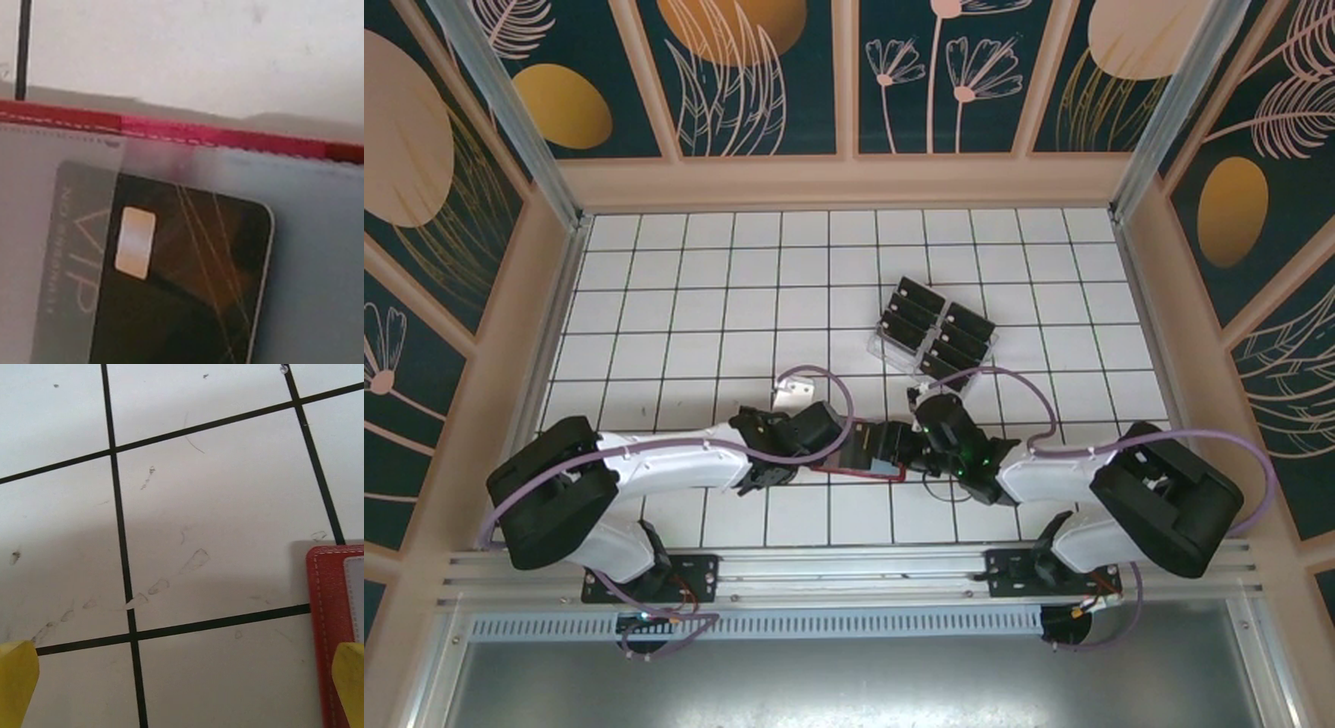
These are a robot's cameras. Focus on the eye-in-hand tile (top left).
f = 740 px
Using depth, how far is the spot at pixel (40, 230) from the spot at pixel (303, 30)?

They're about 2.4 inches apart.

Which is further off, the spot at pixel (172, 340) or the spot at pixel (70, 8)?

The spot at pixel (70, 8) sits farther back.

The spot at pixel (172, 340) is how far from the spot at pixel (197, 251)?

It's about 0.6 inches.

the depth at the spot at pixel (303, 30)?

About 4.7 inches from the camera.

